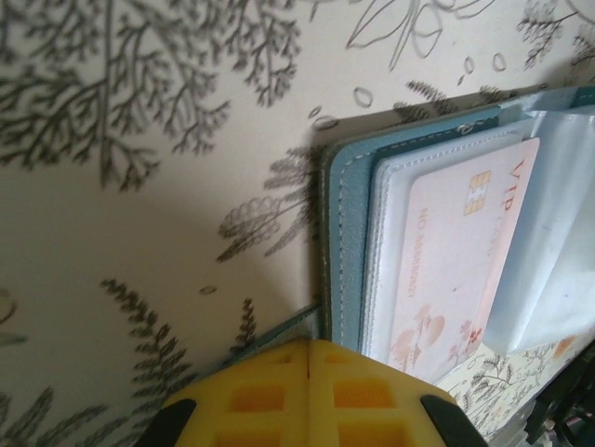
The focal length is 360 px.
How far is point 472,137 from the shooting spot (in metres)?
0.087

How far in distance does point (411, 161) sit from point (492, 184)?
1.32 inches

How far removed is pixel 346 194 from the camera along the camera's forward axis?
0.075 m

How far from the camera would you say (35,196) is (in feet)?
0.158

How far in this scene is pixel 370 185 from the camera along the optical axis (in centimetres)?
7.8

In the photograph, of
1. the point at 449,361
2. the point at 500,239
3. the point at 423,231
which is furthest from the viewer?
the point at 449,361

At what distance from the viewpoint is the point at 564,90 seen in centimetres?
11.0

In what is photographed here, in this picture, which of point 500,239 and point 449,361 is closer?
point 500,239

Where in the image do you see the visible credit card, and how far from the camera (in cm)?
(456, 251), 10.1 cm

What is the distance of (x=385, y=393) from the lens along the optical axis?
6.9 centimetres

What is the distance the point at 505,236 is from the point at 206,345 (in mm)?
95

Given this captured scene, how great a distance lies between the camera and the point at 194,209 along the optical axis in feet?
0.204

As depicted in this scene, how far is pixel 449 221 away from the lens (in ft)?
0.305

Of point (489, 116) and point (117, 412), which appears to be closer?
point (117, 412)

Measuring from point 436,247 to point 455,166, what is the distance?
0.022 metres

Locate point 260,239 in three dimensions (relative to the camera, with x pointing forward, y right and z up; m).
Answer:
(0.073, -0.008, -0.003)

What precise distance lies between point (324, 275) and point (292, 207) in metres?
0.020

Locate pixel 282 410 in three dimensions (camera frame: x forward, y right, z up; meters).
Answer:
(0.063, -0.003, -0.032)
